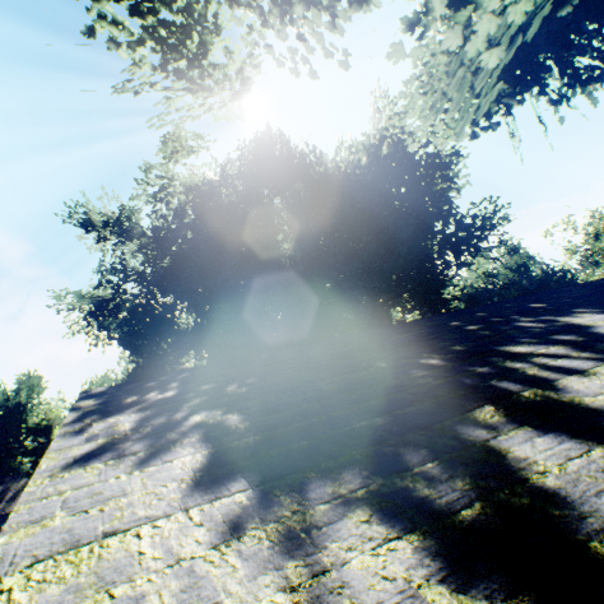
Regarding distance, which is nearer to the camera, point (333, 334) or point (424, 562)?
point (424, 562)

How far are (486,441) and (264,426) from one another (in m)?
1.41

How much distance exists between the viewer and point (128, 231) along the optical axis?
2205 cm

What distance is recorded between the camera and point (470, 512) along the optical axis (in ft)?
4.86

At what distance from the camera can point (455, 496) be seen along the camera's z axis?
1.60 m

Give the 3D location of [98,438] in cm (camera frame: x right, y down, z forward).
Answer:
(-162, 107, 325)

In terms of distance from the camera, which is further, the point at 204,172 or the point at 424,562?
the point at 204,172

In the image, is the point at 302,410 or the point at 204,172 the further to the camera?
the point at 204,172

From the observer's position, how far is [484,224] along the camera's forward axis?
20.7m

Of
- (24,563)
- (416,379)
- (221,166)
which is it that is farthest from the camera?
(221,166)

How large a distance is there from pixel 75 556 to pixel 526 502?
5.34ft

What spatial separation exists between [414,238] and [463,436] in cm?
2101

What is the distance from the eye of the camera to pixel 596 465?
65.8 inches

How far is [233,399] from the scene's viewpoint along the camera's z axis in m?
3.90

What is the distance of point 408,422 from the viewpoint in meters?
2.49

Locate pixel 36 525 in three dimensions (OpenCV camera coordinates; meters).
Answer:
(-1.21, 1.01, 1.88)

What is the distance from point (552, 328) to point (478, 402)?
2941mm

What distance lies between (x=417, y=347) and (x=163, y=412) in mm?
3068

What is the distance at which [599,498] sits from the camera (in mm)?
1457

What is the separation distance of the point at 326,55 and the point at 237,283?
16370 mm

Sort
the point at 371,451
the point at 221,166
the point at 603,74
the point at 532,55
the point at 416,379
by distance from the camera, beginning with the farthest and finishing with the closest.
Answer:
the point at 221,166
the point at 603,74
the point at 532,55
the point at 416,379
the point at 371,451

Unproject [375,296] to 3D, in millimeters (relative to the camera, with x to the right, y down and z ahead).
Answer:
(4391, -466, 25340)

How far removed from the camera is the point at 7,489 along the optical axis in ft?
167
